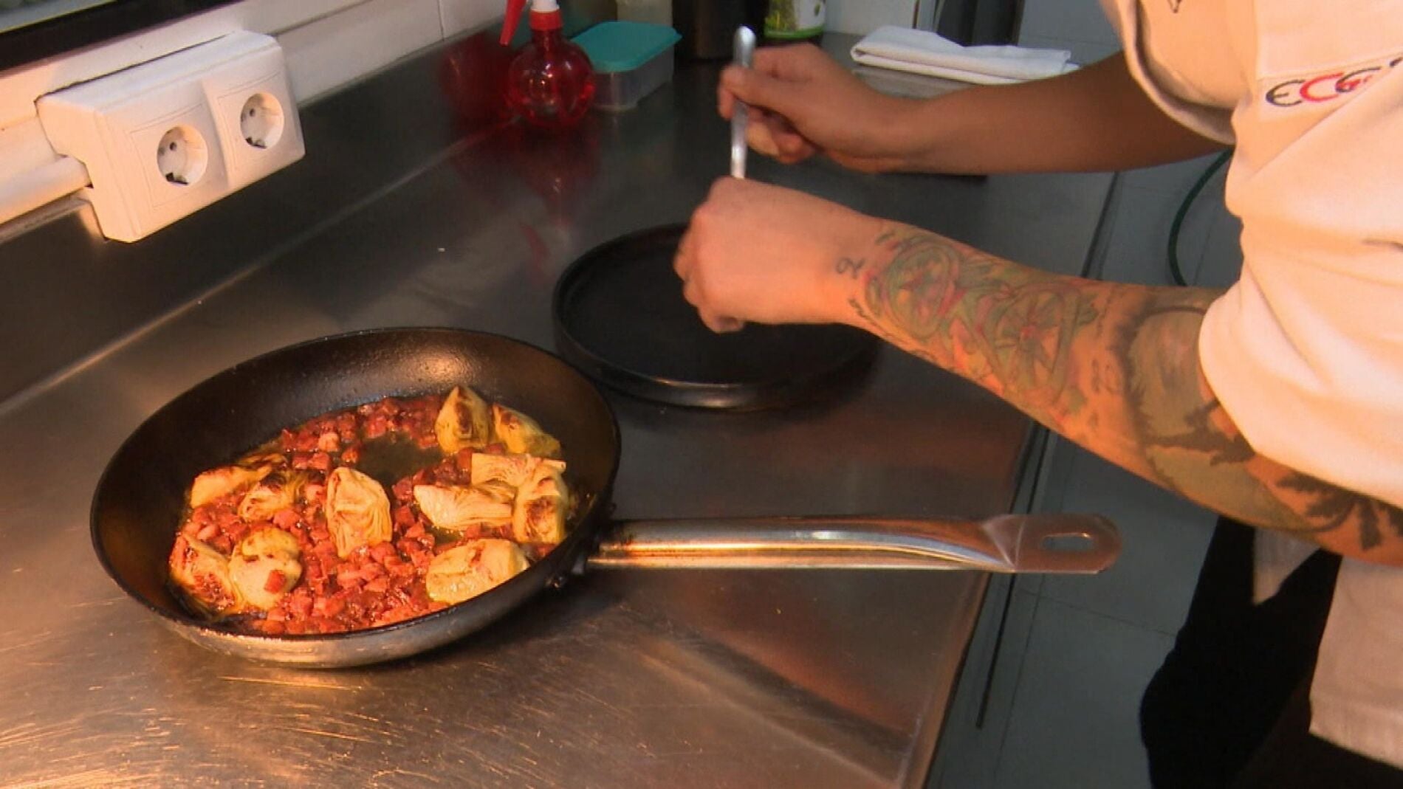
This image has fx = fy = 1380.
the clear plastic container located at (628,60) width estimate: 0.3 feet
